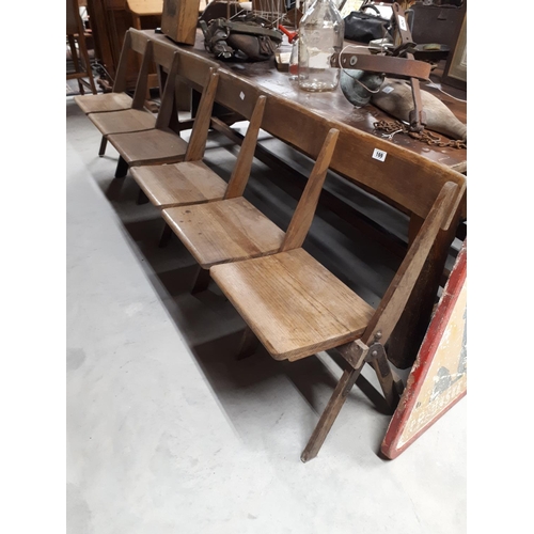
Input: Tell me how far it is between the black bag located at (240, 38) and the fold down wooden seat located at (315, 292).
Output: 1.46 meters
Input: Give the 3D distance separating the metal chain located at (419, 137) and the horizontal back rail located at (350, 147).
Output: 0.22 meters
